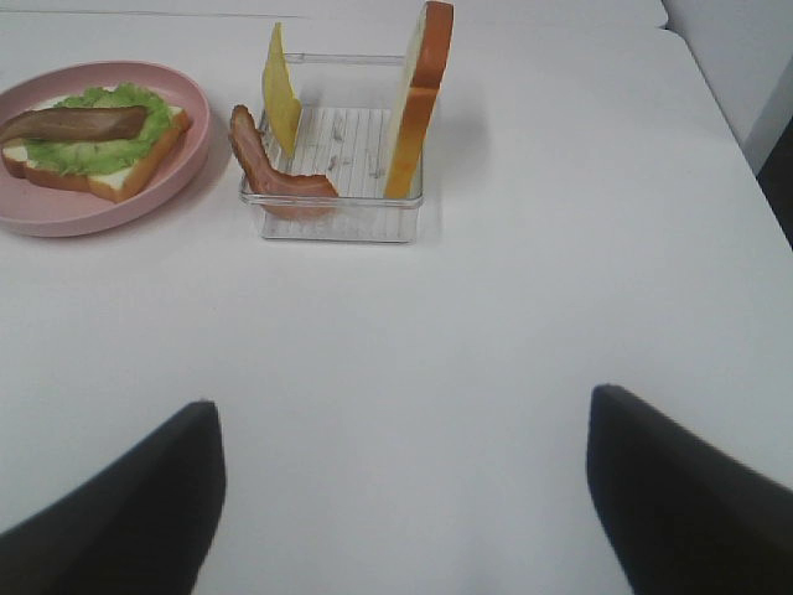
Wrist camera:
<question>Looking at the image, how far left or right of the fingertips is the toy bread slice at <428, 50>? Roughly is fine.</question>
<answer>1 in to the right</answer>
